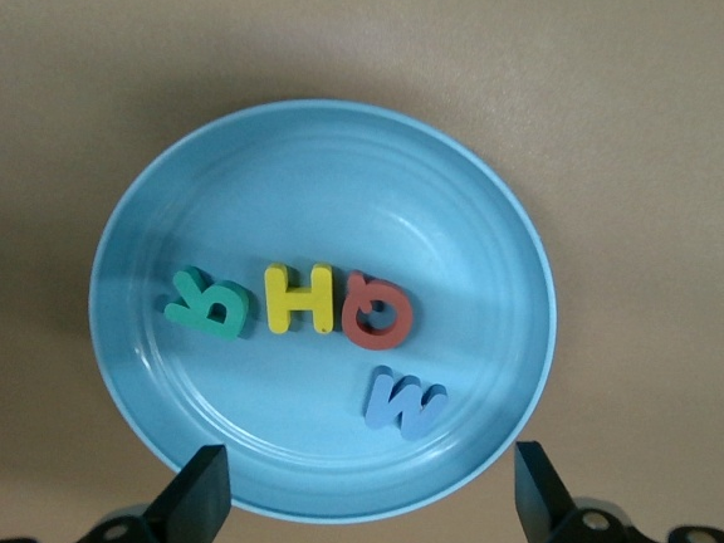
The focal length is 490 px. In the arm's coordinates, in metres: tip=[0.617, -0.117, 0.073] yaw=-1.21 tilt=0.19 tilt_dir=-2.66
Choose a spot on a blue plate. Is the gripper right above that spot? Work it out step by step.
Blue plate: pixel (299, 185)
Going straight down, the gripper lands at: (377, 351)
Offset right in the image ≈ -0.031 m
Offset up in the image ≈ 0.079 m
Image right, in the arm's axes = (cos(yaw), sin(yaw)) = (cos(-1.21), sin(-1.21)) = (0.353, -0.936)
Image up, in the arm's axes = (-sin(yaw), cos(yaw)) = (0.936, 0.353)
Move = offset right × image right + offset up × image up = -0.031 × (0.353, -0.936) + 0.079 × (0.936, 0.353) = (0.063, 0.057) m
Goal = tip + move = (0.617, -0.117) + (0.063, 0.057) = (0.680, -0.060) m
Length of the move = √(0.063² + 0.057²) = 0.085 m
Lined up (within 0.02 m)? 0.085 ≥ 0.02, so no
